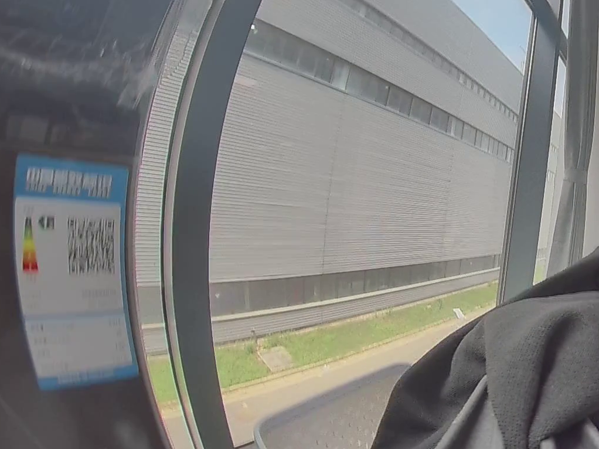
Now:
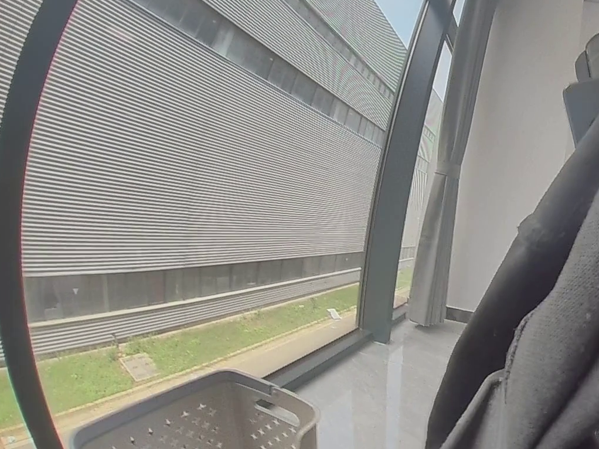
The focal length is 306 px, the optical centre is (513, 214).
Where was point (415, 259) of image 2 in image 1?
[548, 259]
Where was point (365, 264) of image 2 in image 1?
[503, 266]
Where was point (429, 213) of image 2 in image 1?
[560, 219]
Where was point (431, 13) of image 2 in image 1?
[540, 30]
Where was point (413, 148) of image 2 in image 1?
[543, 159]
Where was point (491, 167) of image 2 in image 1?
out of view
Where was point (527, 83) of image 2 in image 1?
out of view
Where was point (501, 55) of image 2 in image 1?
out of view
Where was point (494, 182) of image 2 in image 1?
out of view
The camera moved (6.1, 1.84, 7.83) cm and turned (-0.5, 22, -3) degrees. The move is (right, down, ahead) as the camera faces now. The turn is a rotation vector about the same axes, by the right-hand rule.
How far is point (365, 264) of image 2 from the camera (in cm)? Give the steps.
Match in image 1: (503, 266)
Lens distortion: too large to triangulate
Depth by eye ≈ 143.5 cm
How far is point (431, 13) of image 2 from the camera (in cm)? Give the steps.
Match in image 1: (540, 30)
Lens distortion: too large to triangulate
Depth by eye ≈ 152.1 cm
